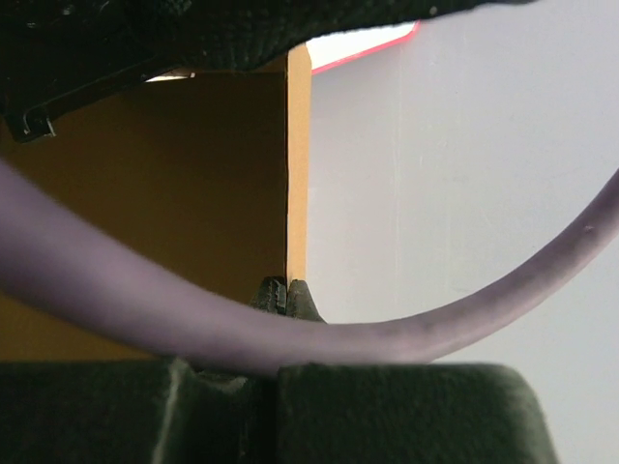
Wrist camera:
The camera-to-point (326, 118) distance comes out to 579 millimetres.
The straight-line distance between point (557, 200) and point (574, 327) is 155 millimetres.
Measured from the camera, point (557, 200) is 507 millimetres away.
